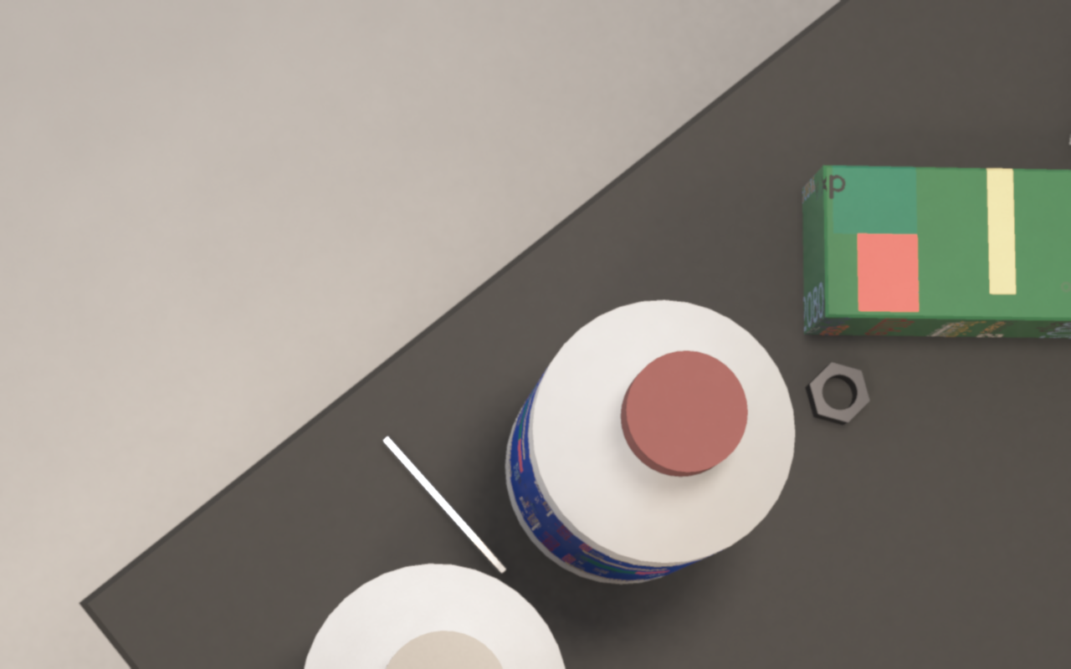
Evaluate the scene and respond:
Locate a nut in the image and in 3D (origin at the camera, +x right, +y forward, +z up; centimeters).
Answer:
[853,383], at (9.4, 81.1, -1.5)

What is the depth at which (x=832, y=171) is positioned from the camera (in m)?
0.789

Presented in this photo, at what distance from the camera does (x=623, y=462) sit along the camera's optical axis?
684 mm

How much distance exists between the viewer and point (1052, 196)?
0.793 meters

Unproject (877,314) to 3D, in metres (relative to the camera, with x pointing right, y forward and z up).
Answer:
(0.098, 0.784, 0.006)

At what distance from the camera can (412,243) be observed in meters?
1.731

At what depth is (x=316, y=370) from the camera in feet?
5.623

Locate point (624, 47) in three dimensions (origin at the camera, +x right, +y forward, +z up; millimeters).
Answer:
(58, 1761, 186)

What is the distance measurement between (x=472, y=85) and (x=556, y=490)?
106.7 centimetres

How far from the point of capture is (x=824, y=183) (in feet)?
2.588

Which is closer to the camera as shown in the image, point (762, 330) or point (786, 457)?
point (786, 457)

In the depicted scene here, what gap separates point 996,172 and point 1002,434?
0.267 ft

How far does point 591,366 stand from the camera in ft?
2.290

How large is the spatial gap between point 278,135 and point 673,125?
25.4cm

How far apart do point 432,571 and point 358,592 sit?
0.063ft

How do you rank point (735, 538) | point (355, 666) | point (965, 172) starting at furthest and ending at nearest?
1. point (965, 172)
2. point (735, 538)
3. point (355, 666)

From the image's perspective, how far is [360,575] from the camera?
0.797m
